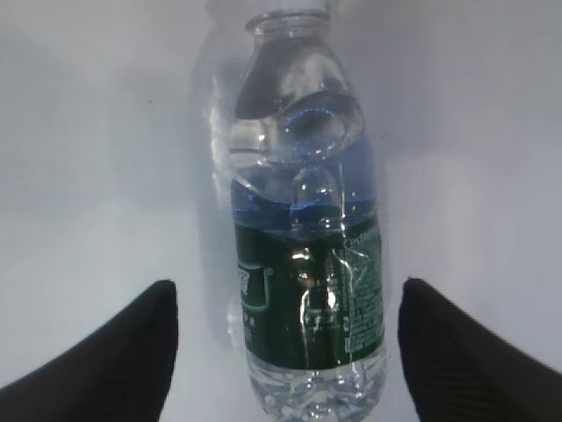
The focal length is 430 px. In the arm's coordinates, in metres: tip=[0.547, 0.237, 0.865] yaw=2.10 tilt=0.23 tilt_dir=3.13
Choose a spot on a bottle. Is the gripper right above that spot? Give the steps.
Bottle: pixel (303, 197)
Going straight down, the gripper lands at: (274, 263)
Offset right in the image ~ 0.011 m
Offset up in the image ~ 0.025 m
Image right, in the arm's axes = (cos(yaw), sin(yaw)) = (cos(2.10), sin(2.10)) = (-0.505, 0.863)
Image up, in the arm's axes = (-sin(yaw), cos(yaw)) = (-0.863, -0.505)
Move = offset right * image right + offset up * image up = 0.011 * (-0.505, 0.863) + 0.025 * (-0.863, -0.505) = (-0.027, -0.003) m
Target = tip + move = (0.547, 0.237) + (-0.027, -0.003) = (0.520, 0.234) m
Distance to move = sqrt((-0.027)**2 + (-0.003)**2) = 0.027 m
Lined up (within 0.02 m)? 0.027 >= 0.02, so no
